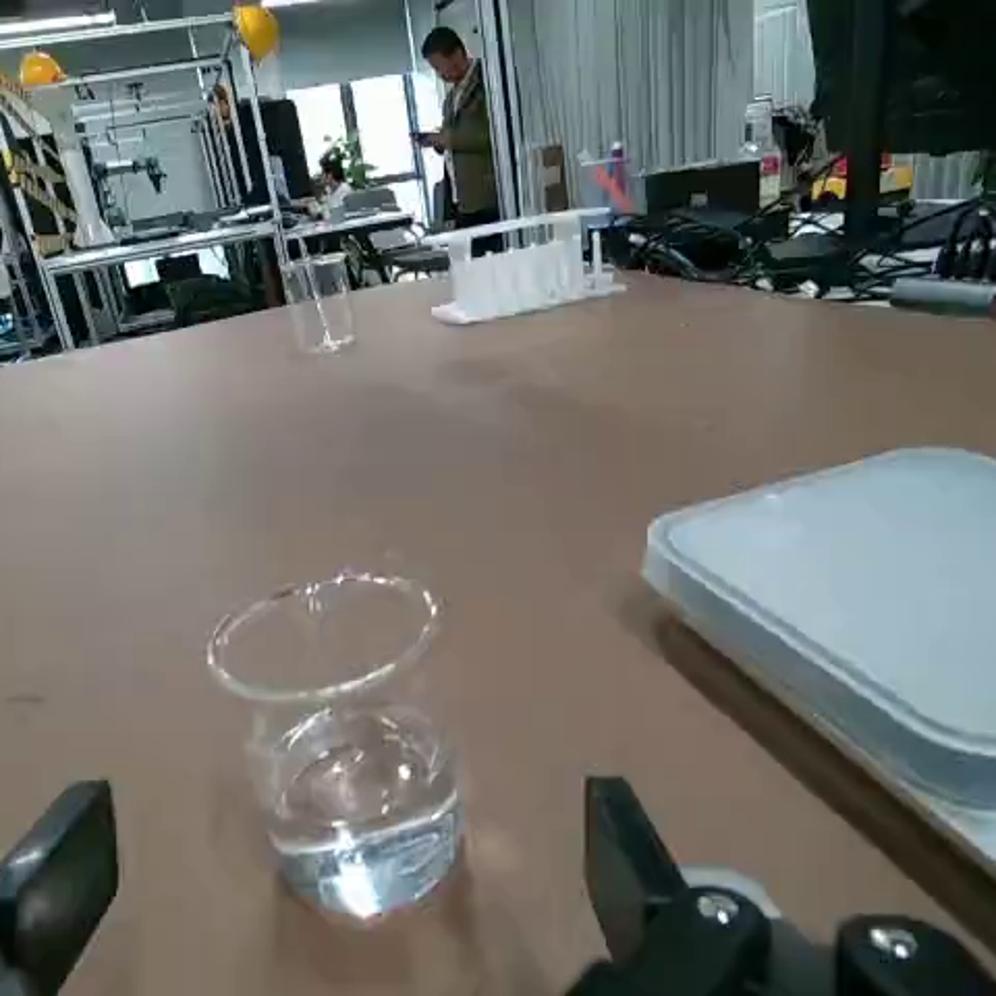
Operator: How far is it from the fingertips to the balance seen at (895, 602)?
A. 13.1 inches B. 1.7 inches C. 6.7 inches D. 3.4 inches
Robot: C
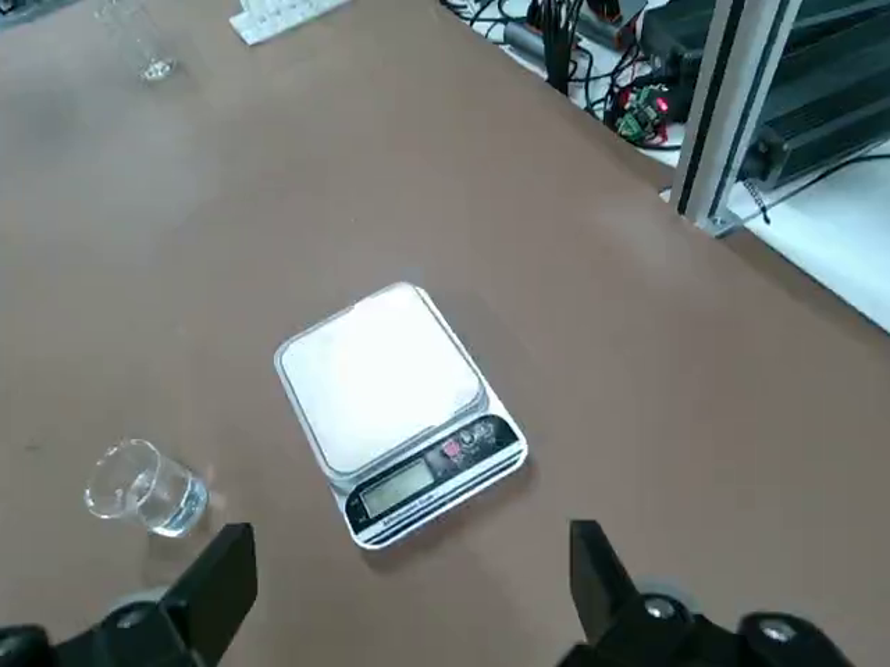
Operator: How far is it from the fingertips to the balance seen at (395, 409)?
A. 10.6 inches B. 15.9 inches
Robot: A
